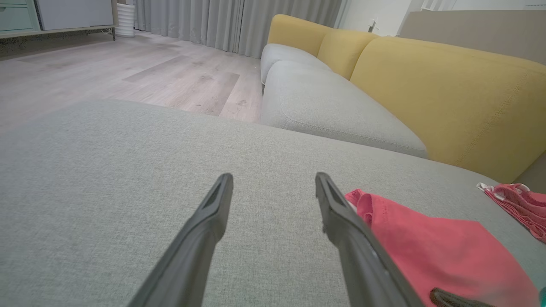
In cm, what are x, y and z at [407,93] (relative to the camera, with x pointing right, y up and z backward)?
(61.3, 31.4, -93.0)

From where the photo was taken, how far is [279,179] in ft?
0.93

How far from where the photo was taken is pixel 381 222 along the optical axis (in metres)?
0.20

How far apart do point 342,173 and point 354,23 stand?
9.074ft

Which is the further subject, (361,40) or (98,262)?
(361,40)

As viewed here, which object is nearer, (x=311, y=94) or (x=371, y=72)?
(x=311, y=94)

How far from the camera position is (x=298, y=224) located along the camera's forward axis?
0.23 metres

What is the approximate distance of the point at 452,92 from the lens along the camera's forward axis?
71.0cm

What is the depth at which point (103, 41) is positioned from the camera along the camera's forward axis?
2105mm

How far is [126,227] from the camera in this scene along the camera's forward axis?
18.7 cm

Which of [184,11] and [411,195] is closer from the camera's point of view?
[411,195]

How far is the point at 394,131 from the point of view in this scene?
0.70 meters

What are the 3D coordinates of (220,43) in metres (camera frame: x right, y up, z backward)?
(-0.825, 1.870, -3.235)

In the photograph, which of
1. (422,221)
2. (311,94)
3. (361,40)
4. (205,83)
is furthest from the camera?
(205,83)

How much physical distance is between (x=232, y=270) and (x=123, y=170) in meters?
0.17

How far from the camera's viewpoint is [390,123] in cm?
74.8

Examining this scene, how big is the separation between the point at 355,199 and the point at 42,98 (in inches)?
59.31

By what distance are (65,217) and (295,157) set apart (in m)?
0.28

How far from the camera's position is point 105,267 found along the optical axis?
158mm

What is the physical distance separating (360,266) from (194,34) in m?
3.90

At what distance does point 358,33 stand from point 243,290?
1.98 m

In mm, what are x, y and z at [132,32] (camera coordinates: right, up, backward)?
(-1784, 1653, -2556)

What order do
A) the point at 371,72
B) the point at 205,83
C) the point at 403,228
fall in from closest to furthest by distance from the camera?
the point at 403,228 → the point at 371,72 → the point at 205,83
